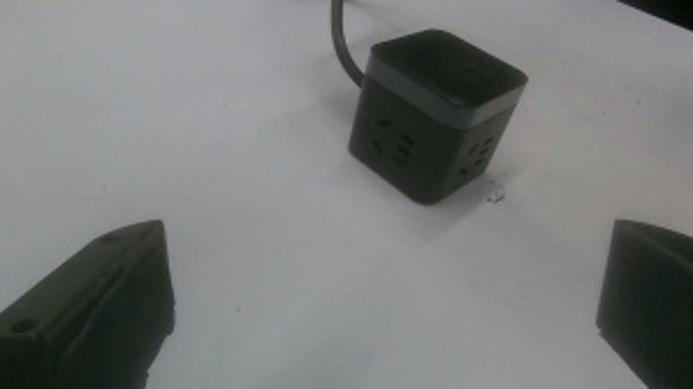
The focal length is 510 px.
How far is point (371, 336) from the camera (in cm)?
18.5
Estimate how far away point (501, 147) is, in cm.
29.5
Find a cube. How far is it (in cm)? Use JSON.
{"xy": [436, 114], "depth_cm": 21.3}
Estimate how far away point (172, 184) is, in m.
0.223
